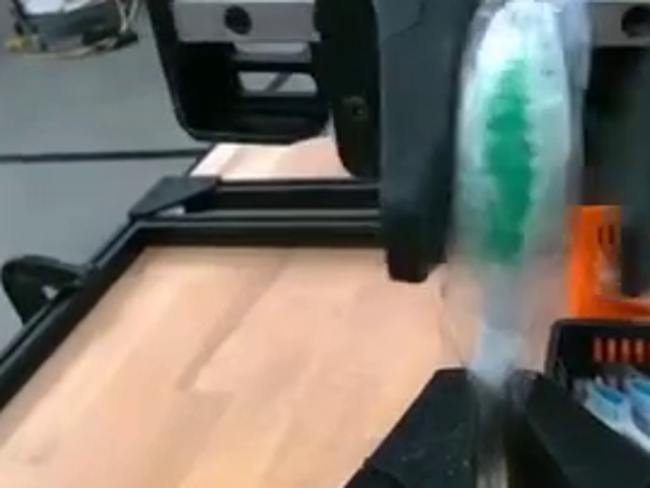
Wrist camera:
lens-to-green toothbrush near (511,134) distance:
89 mm
spatial distance the point at (76,402) to the green toothbrush near (511,134):
475 mm
the point at (146,208) depth (from camera):
668 mm
the point at (457,433) distance from the point at (124,235):
594 mm
the point at (457,433) camera depth:
82 mm
Euclidean the point at (252,97)–the point at (511,300):
108 mm
the point at (124,235) vs the point at (211,341) closest:
the point at (211,341)
nearer item, the point at (511,300) vs the point at (252,97):
the point at (511,300)
